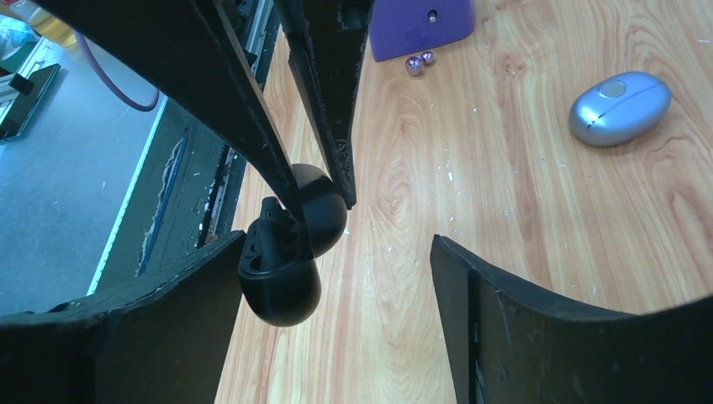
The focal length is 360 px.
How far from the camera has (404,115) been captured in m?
0.35

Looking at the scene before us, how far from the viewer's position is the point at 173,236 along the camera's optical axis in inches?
14.84

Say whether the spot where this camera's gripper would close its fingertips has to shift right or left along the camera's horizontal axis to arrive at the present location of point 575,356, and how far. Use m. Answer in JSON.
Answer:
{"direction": "right", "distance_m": 0.039}

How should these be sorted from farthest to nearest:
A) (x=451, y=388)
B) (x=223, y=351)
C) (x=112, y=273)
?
(x=112, y=273) > (x=451, y=388) > (x=223, y=351)

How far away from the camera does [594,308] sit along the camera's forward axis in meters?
0.07

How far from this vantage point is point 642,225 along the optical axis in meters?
0.24

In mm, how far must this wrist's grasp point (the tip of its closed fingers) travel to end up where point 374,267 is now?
144

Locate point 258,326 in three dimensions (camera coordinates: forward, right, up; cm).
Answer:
(29.7, -7.8, -10.5)

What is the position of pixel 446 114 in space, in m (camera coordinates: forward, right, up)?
(0.331, 0.086, 0.079)

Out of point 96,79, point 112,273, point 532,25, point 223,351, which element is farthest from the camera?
point 96,79

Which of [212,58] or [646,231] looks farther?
[646,231]

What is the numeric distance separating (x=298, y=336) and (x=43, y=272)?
34.9 cm

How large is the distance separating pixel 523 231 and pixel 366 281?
0.12 m

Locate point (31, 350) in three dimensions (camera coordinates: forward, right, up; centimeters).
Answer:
(4.9, -4.4, -2.1)

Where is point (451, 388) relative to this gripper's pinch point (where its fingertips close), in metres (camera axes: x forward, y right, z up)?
(0.082, 0.069, -0.104)

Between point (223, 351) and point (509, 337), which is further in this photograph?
point (223, 351)

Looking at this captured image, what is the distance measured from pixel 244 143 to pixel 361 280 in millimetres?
213

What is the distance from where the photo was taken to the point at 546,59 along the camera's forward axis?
1.053 feet

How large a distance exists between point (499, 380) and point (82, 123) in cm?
66.4

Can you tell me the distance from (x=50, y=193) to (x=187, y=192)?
0.25 metres

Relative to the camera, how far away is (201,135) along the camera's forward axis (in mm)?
436

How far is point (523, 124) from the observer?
0.981ft

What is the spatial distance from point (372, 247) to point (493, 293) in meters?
0.21

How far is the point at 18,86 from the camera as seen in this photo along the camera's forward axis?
26.09 inches

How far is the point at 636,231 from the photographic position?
237 mm

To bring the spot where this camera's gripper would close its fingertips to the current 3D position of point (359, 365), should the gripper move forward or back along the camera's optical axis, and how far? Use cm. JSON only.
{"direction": "forward", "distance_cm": 10.8}
